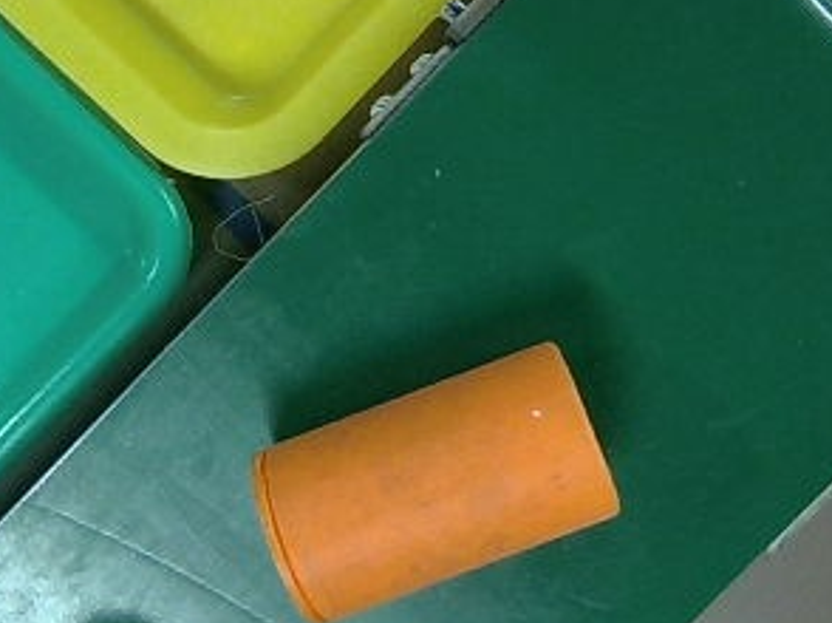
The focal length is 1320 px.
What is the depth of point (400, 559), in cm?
31.5
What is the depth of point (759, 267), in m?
0.34
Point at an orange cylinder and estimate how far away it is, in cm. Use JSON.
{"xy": [454, 477], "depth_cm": 31.2}
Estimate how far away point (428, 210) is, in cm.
33.5
